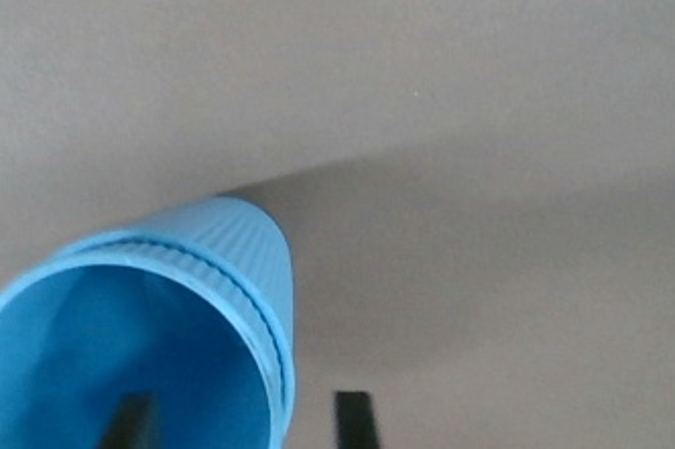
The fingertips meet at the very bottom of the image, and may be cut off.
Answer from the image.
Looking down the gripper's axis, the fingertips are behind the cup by 4.9 inches.
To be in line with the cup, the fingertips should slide 1.4 inches left.
